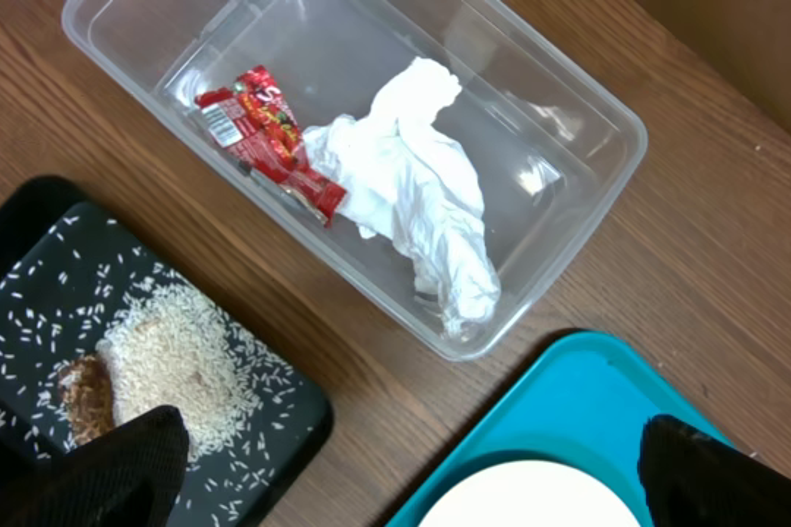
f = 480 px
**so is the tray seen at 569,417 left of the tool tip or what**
nope

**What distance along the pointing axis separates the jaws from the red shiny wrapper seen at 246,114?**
28.6 cm

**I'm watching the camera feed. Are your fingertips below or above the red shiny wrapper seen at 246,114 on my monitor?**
below

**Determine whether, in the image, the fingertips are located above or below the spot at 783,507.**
above

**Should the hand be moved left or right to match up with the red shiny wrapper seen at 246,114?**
left

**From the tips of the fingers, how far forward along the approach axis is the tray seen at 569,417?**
20.9 cm

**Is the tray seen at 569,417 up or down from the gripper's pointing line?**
down

